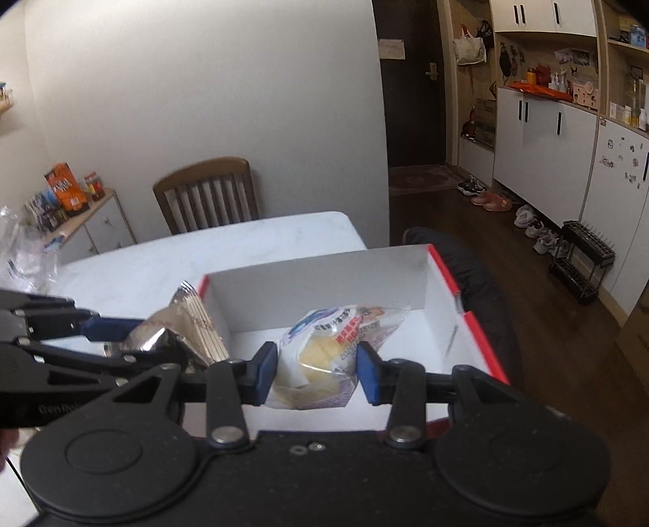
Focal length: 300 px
What's the as-the-crow-flies distance from pixel <197, 324> to pixel <278, 420>, in m? Answer in JSON.
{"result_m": 0.166}
What's the as-the-crow-flies distance from pixel <205, 288> to pixel <246, 176>, in m? Answer in JSON.
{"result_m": 0.940}
What's the as-the-crow-flies distance from pixel <112, 290> to pixel <179, 237>, in m? Answer in JSON.
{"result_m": 0.214}
Check whether the distance from the camera to pixel <197, 324> is below 0.3 m. Answer in JSON.
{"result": true}
At what distance from the camera does pixel <205, 288> appear, in m? Answer in JSON.
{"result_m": 0.339}
What distance is pixel <258, 305> from the camera at, in m? Answer in JSON.
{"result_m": 0.382}
Which is more close to camera, pixel <179, 237> or pixel <112, 290>? Answer in JSON.
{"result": "pixel <112, 290>"}
Depth reading at pixel <246, 176>, in m? Answer in JSON.
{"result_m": 1.163}
